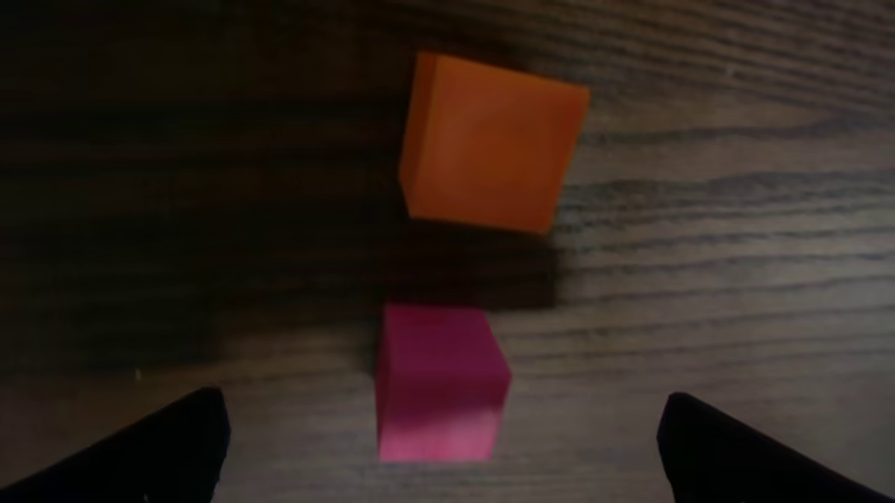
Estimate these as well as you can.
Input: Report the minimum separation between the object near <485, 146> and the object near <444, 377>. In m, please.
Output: 0.03
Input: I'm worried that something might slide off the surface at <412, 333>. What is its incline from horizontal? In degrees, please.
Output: 89
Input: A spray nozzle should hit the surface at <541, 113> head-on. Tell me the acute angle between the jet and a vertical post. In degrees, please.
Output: 1
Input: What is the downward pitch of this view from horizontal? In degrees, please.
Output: 63
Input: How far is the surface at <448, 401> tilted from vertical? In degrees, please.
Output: 88
